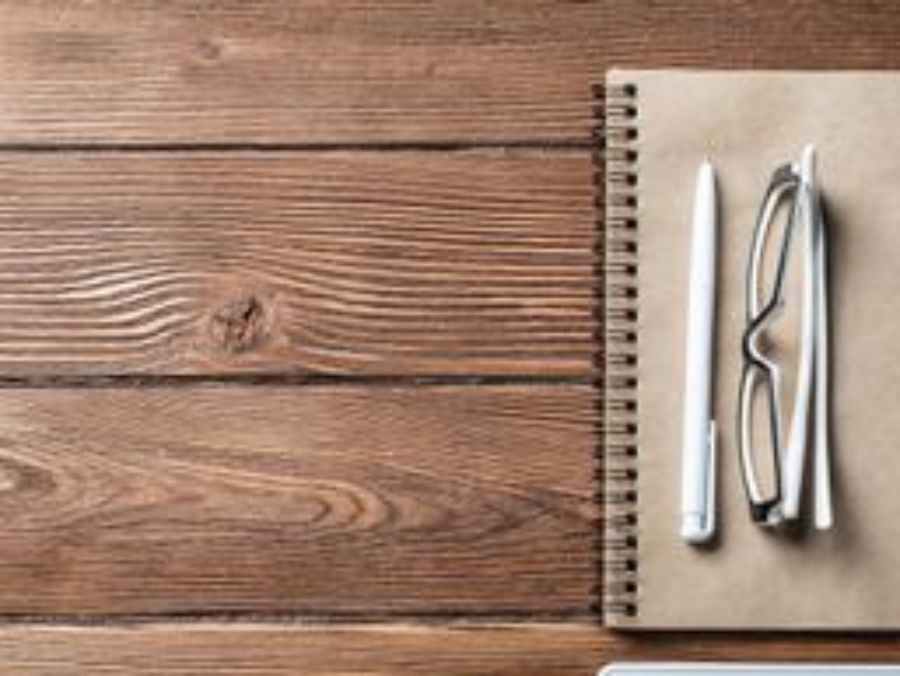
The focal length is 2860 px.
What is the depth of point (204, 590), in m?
1.068
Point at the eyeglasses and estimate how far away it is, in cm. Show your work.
Position in the image: (765, 369)
Edge pixels: (782, 523), (807, 148)
Size in pixels = √((807 − 782)² + (523 − 148)²) = 376 px
Physical size ≈ 13.8 cm
Depth = focal length × physical size / size in pixels = 2860 × 13.8 / 376 = 105.0 cm
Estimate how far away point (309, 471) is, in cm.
106.7
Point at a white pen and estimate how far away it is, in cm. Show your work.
Position in the image: (698, 369)
Edge pixels: (695, 544), (705, 159)
Size in pixels = √((705 − 695)² + (544 − 159)²) = 385 px
Physical size ≈ 14.1 cm
Depth = focal length × physical size / size in pixels = 2860 × 14.1 / 385 = 104.7 cm
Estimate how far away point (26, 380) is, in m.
1.072
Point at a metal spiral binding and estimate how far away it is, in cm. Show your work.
Position in the image: (618, 348)
Edge pixels: (618, 82), (618, 621)
Size in pixels = 621 − 82 = 539 px
Physical size ≈ 20.0 cm
Depth = focal length × physical size / size in pixels = 2860 × 20.0 / 539 = 106.1 cm
